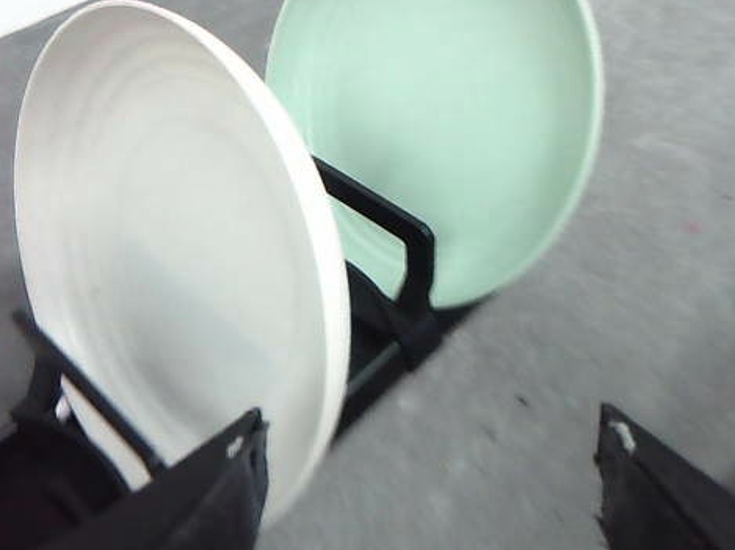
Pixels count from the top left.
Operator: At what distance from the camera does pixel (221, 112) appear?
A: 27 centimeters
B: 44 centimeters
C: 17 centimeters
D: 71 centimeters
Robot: A: 27 centimeters
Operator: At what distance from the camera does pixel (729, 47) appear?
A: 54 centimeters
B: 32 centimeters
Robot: A: 54 centimeters
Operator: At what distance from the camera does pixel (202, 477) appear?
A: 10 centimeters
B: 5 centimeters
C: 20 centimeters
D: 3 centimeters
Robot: A: 10 centimeters
